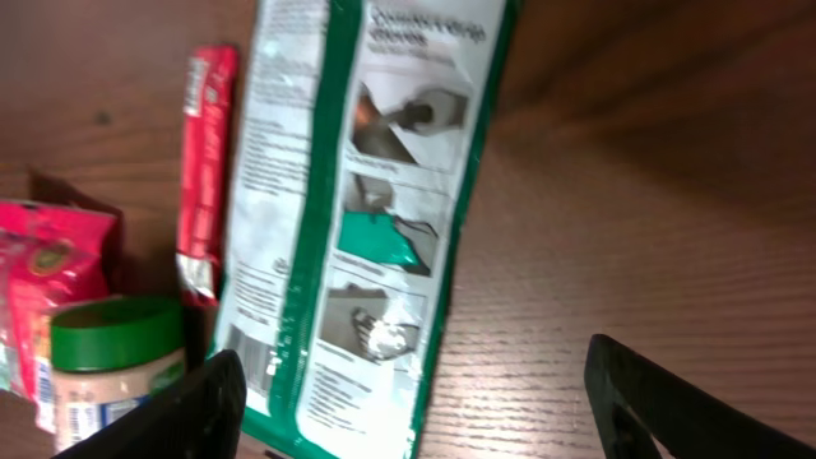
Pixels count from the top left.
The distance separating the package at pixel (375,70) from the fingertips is 14.2 cm.
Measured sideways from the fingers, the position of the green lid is 15.3 cm left.
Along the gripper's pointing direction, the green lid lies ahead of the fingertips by 10.0 cm.
